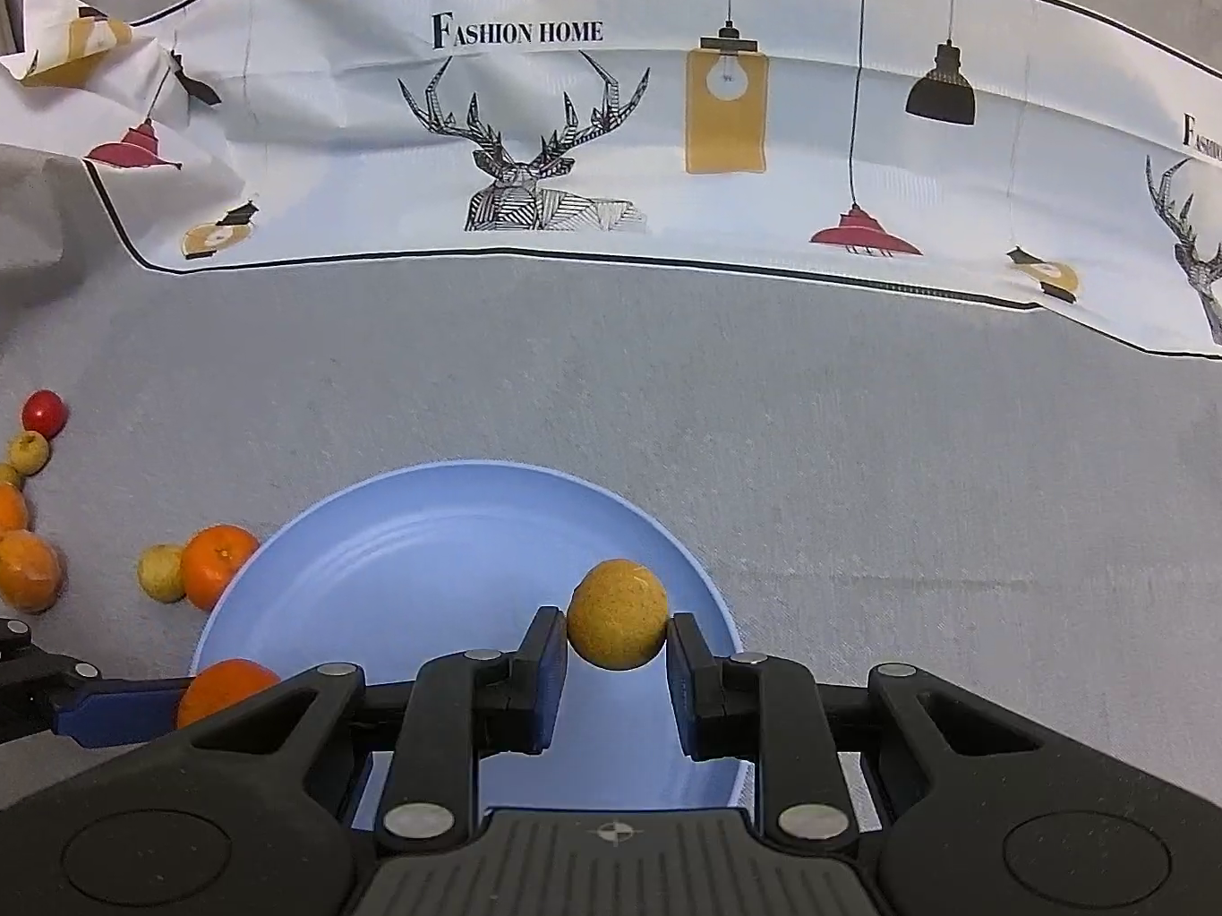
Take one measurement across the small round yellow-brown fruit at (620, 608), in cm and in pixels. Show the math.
Real size ≈ 2.5 cm
Opposite edges: (604, 668), (633, 561)
Size in the image = √((633 − 604)² + (668 − 561)²) = 111 px
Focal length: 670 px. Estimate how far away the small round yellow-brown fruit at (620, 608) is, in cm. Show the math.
Depth = focal length × real size ÷ size in the image = 670 × 2.5 ÷ 111 = 15.1 cm
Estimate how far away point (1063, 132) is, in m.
0.397
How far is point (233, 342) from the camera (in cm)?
35.3
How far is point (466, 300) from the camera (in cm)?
37.5
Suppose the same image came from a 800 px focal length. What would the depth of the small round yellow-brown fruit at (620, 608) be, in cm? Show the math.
Depth = focal length × real size ÷ size in the image = 800 × 2.5 ÷ 111 = 18.0 cm
